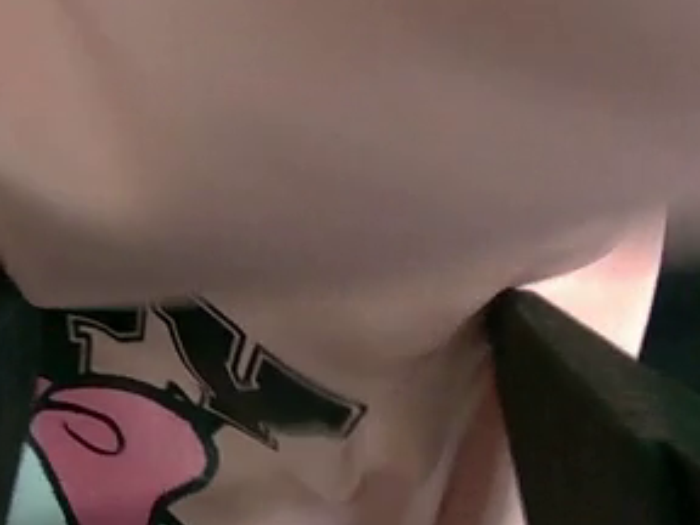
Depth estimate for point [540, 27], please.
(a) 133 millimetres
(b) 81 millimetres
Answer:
(a) 133 millimetres
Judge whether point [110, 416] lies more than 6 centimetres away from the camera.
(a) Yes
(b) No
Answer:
(a) Yes
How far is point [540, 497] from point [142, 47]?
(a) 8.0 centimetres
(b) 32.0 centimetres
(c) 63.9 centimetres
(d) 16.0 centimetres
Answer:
(a) 8.0 centimetres
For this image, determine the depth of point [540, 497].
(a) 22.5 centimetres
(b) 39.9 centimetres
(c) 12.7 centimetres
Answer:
(c) 12.7 centimetres
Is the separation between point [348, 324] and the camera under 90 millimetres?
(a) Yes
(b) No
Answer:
(b) No
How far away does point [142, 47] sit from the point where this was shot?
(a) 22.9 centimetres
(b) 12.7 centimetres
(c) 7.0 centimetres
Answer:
(b) 12.7 centimetres
